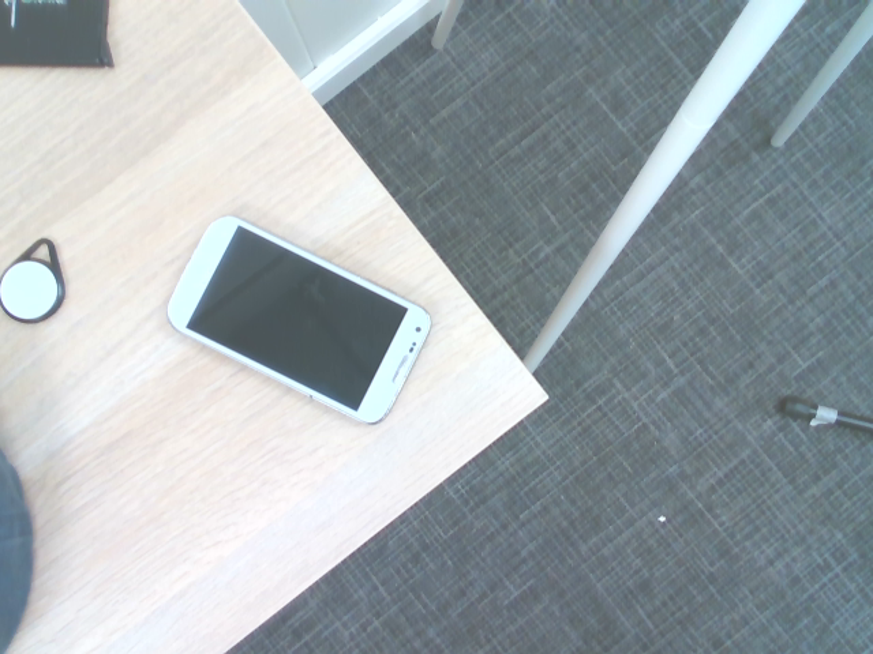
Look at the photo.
Does the white phone at column 302, row 318 measure less than 5.3 in from side to side? Answer: yes
What's your best estimate of how long the white phone at column 302, row 318 is (inches)? Answer: roughly 4.7 in
What depth would a depth sensor at the camera report for the round white tag at column 27, row 285 (inches)? Answer: roughly 16.3 in
How far off is the cap at column 8, row 547 from whoever took this picture (inches)? Answer: roughly 15.4 in
What is the direct line distance between the cap at column 8, row 547 and the round white tag at column 27, row 285 (inches)? Answer: roughly 5.0 in
